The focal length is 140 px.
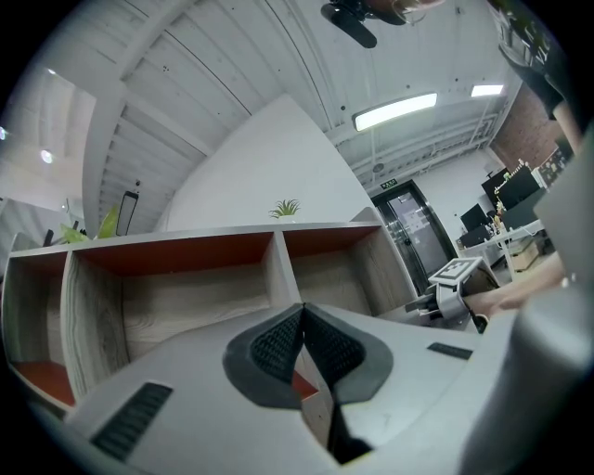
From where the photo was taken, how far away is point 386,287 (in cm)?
29.2

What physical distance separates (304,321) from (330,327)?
3.1cm

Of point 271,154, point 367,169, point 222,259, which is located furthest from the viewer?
point 367,169

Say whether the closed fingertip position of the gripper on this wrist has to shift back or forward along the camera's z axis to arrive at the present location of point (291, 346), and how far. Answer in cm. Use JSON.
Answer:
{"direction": "back", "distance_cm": 2.5}

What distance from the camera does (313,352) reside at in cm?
9.0

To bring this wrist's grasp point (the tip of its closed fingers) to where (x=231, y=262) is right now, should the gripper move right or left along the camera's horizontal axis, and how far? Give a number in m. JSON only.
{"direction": "left", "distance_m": 0.133}

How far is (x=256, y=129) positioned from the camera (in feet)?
3.33

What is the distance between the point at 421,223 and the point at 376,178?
1.42 meters

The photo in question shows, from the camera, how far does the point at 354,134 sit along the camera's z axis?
150.6 cm

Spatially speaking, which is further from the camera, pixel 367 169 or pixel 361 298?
pixel 367 169

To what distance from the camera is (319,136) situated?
2.168 feet

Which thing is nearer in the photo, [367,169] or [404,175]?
[367,169]

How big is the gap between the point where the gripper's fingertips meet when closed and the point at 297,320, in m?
0.02

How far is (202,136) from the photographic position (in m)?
1.23

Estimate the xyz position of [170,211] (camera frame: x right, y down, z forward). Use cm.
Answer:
(-179.6, -33.2, 153.8)

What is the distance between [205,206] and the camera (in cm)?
99.3

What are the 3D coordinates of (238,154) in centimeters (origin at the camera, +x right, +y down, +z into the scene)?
(-50.0, -66.8, 100.3)

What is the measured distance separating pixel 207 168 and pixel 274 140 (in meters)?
0.91

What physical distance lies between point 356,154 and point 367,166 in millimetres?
311

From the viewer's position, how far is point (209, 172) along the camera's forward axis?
1185mm

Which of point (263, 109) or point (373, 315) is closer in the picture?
point (373, 315)

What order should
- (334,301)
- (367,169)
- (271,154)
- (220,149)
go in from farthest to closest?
(367,169) → (220,149) → (271,154) → (334,301)

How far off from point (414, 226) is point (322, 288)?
335.2 centimetres

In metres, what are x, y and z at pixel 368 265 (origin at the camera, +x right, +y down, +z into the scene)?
(0.181, 0.078, 0.337)

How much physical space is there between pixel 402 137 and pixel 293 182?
2.56m

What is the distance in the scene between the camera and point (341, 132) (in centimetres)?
154.2

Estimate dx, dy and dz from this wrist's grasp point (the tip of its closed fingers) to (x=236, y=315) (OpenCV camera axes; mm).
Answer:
(-123, 93, 113)
